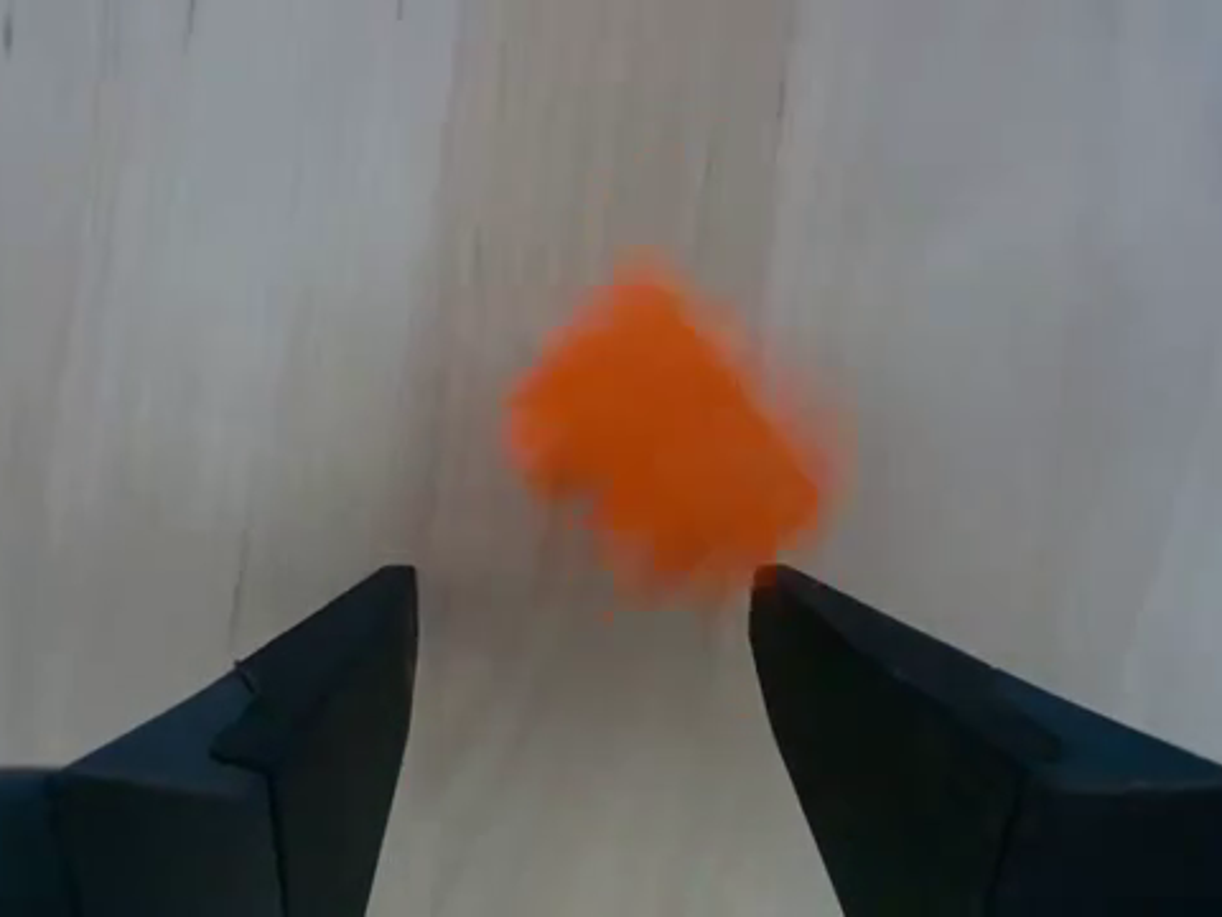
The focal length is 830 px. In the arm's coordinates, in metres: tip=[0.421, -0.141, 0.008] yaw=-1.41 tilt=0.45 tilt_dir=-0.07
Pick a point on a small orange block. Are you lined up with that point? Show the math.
Small orange block: at (665, 459)
Going straight down, the gripper lands at: (566, 608)
Gap right in the picture ≈ 0.014 m
Gap up in the picture ≈ 0.021 m
Picture right, in the arm's axes = (cos(yaw), sin(yaw)) = (cos(-1.41), sin(-1.41)) = (0.160, -0.987)
Picture up, in the arm's axes = (-sin(yaw), cos(yaw)) = (0.987, 0.160)
Move = gap right × picture right + gap up × picture up = 0.014 × (0.160, -0.987) + 0.021 × (0.987, 0.160) = (0.023, -0.010) m
Goal = tip + move = (0.421, -0.141) + (0.023, -0.010) = (0.444, -0.151) m
Length of the move = √(0.023² + (-0.010)²) = 0.025 m
Lined up (within 0.02 m)? 0.025 ≥ 0.02, so no
